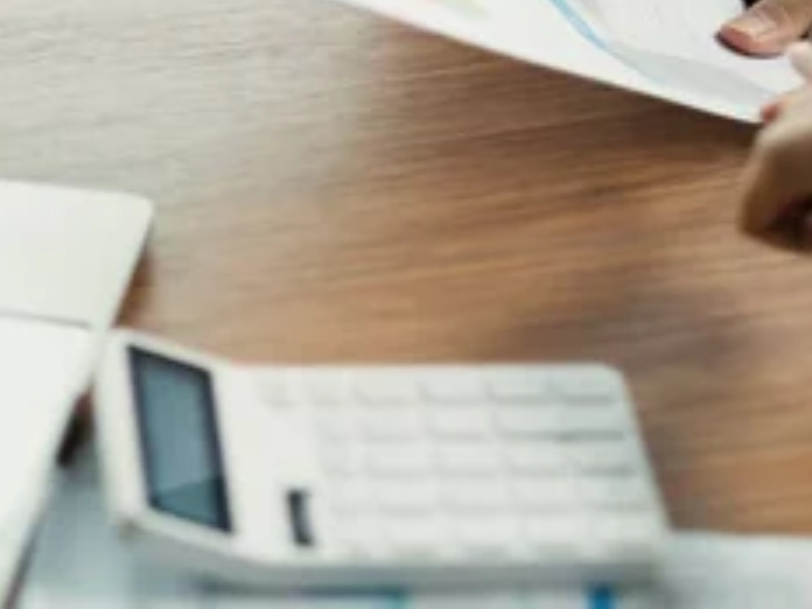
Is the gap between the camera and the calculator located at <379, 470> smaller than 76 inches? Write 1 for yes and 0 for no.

1

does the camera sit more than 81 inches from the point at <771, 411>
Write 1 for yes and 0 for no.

0

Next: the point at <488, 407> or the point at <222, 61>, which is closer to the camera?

point at <488, 407>

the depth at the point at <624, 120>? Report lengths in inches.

43.2

